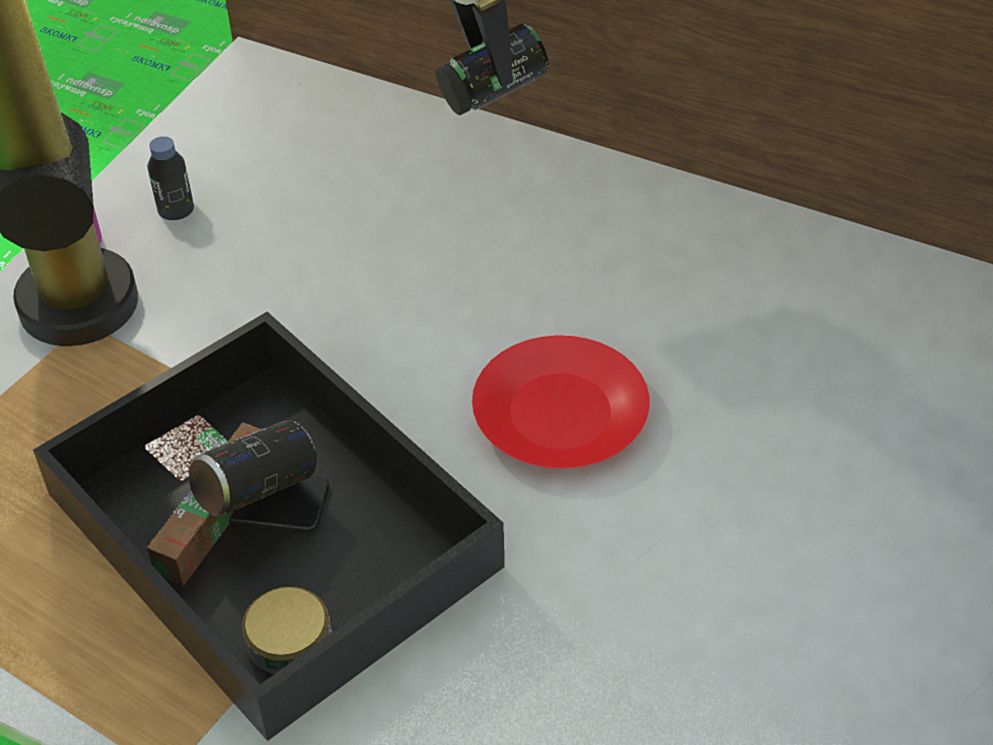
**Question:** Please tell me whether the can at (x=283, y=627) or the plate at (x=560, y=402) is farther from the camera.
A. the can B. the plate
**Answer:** B

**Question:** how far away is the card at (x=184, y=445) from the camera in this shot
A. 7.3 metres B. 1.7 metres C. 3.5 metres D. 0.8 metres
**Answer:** B

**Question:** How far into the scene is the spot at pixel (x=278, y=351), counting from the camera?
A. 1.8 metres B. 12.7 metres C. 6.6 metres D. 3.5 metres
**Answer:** A

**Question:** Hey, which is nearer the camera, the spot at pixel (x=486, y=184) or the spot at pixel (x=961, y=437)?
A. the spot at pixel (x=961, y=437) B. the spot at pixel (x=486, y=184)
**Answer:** A

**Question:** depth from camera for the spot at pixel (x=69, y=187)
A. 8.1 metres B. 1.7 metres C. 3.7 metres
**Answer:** B

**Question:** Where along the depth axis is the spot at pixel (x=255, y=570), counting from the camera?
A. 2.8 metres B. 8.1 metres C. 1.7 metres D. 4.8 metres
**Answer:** C

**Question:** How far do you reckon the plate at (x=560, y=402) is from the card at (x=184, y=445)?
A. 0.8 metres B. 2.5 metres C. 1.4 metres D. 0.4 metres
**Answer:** D

